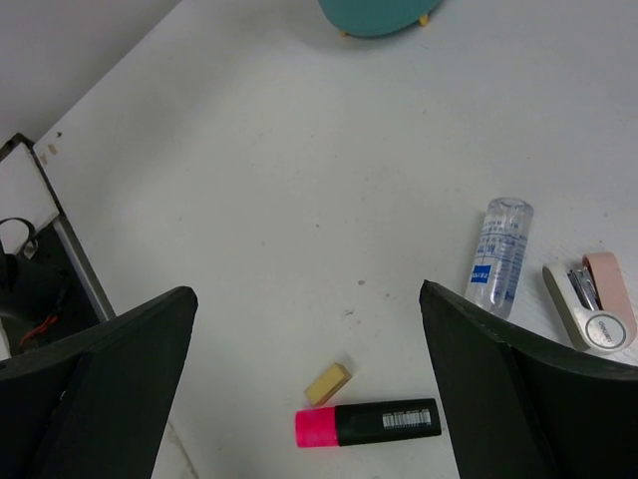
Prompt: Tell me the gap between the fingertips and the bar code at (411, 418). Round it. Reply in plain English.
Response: 17 centimetres.

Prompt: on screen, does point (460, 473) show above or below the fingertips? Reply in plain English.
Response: In the photo, point (460, 473) is below the fingertips.

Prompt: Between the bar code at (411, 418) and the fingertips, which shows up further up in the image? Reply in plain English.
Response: The fingertips are further up in the image.

